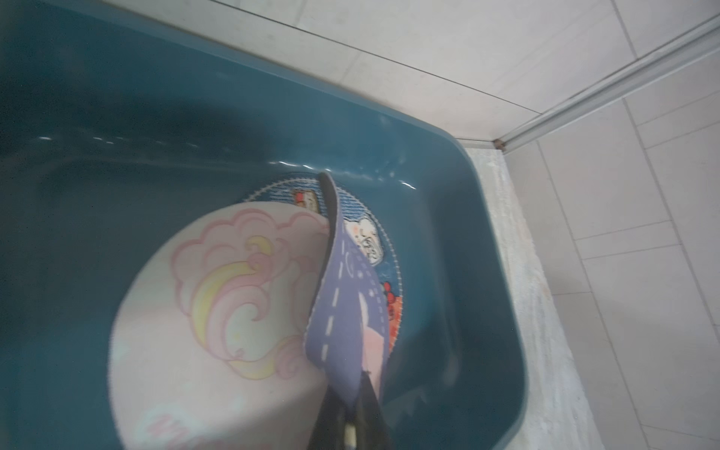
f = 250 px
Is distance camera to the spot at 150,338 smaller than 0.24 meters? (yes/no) Yes
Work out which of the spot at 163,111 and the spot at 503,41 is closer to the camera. spot at 163,111
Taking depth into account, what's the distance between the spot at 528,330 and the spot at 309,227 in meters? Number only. 0.382
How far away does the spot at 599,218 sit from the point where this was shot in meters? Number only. 0.455
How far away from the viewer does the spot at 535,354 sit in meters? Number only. 0.377
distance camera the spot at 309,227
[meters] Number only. 0.200
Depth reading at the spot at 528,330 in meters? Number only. 0.383
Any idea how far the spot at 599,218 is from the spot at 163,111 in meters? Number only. 0.640
